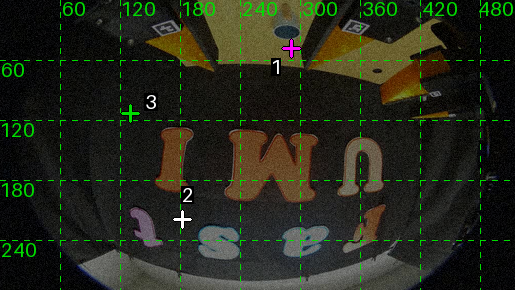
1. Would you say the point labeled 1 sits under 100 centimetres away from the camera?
yes
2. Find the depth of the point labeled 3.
approx. 70.1 centimetres
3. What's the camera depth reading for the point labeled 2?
approx. 68.1 centimetres
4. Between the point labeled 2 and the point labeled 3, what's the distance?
approx. 70.8 centimetres
